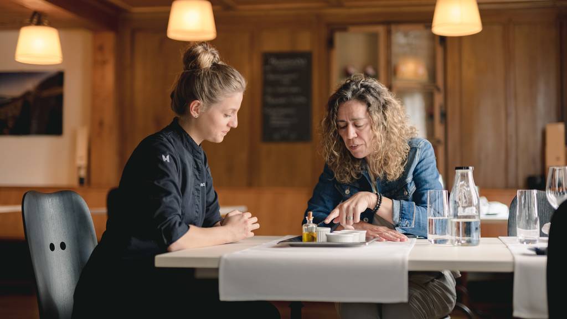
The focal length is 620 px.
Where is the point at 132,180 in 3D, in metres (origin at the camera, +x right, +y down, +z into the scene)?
(-0.47, 0.06, 1.92)

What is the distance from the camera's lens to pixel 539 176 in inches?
216

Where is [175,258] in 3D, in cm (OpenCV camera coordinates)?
(-30, 27, 171)

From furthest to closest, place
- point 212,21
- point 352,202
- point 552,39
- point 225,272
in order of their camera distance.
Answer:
1. point 552,39
2. point 212,21
3. point 352,202
4. point 225,272

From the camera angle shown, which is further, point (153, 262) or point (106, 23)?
point (106, 23)

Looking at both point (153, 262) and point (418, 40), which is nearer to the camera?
point (153, 262)

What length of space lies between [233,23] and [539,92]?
9.47 feet

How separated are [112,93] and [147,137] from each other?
4.18 m

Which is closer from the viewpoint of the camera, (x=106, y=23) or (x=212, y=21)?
(x=212, y=21)

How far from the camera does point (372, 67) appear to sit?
5781mm

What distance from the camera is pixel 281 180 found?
5.88m

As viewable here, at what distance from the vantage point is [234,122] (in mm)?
2250

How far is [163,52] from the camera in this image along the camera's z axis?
604cm

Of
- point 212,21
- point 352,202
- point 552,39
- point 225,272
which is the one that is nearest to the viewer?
point 225,272

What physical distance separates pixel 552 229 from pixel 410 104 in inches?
175

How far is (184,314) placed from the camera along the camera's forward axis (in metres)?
1.89

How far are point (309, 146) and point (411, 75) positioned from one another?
3.77ft

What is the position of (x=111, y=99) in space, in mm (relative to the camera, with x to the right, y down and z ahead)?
(-1672, -582, 6020)

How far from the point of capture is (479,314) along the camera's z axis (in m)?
4.29

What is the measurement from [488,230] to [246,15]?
9.69 feet

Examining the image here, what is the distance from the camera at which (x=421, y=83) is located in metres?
5.71

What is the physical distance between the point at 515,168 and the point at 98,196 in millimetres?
3882

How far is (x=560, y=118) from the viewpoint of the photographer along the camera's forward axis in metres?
5.58
